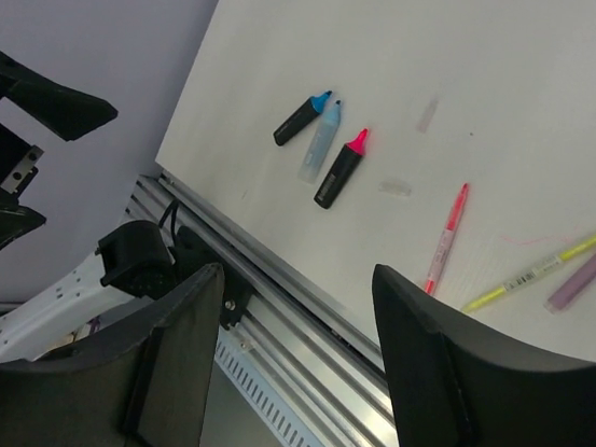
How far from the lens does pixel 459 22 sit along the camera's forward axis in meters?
0.413

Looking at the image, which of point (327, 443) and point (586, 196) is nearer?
point (586, 196)

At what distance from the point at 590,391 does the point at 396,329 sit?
0.238 ft

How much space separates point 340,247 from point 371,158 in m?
0.102

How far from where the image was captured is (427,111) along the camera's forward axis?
0.420 meters

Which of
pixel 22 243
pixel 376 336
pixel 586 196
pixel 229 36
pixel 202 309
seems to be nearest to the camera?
pixel 202 309

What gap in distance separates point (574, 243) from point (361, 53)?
12.17 inches

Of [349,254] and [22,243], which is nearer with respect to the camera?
[349,254]

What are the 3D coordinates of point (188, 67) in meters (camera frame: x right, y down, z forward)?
(-0.206, -0.294, 0.789)

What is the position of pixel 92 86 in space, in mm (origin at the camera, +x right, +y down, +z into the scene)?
(-345, -230, 703)

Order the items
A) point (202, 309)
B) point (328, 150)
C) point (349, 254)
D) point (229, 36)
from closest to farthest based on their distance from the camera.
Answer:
point (202, 309), point (349, 254), point (328, 150), point (229, 36)

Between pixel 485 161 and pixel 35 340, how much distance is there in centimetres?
54.8

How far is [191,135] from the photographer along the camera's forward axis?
2.343 ft

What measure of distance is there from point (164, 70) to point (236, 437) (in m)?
0.619

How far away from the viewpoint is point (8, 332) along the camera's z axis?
0.515 m

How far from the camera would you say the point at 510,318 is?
1.107ft

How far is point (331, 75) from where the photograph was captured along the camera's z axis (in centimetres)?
51.7

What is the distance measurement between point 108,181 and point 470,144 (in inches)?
25.77

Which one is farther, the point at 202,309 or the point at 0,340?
the point at 0,340

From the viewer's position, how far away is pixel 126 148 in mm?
784

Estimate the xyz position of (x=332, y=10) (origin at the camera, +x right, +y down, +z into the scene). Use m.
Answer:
(0.044, -0.274, 0.537)

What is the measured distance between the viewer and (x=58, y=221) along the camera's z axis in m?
0.764

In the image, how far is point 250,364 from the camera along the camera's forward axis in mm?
526
